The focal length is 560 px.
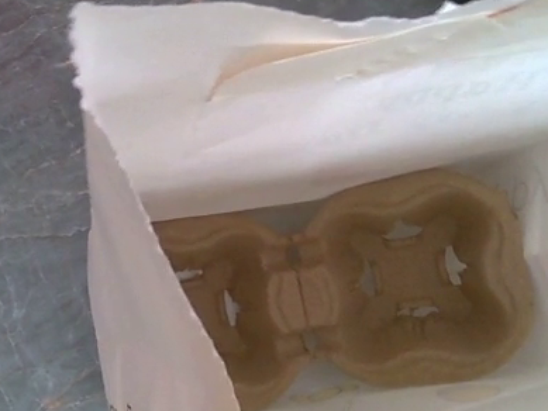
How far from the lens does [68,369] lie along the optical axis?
0.301 meters

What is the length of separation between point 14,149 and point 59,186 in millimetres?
34

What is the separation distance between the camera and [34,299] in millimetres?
302

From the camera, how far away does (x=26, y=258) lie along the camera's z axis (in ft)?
0.998

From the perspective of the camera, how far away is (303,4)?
37.5cm

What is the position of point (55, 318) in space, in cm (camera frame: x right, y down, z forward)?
(-12.6, 6.5, 30.4)

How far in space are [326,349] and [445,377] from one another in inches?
2.25

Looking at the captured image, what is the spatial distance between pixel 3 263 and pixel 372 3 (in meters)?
0.289

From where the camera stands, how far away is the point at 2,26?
0.320m

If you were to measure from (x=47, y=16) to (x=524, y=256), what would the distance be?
29.2 cm

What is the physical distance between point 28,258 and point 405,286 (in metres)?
0.206

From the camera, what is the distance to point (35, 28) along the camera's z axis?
0.326m

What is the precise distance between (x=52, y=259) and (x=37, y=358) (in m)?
0.057

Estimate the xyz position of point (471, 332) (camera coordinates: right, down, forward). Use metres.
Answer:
(0.088, 0.058, 0.258)

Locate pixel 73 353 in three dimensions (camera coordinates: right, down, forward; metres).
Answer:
(-0.115, 0.086, 0.304)

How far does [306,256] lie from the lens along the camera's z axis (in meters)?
0.235

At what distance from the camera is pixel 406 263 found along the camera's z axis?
26.2 cm

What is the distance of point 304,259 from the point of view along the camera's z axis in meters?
0.235
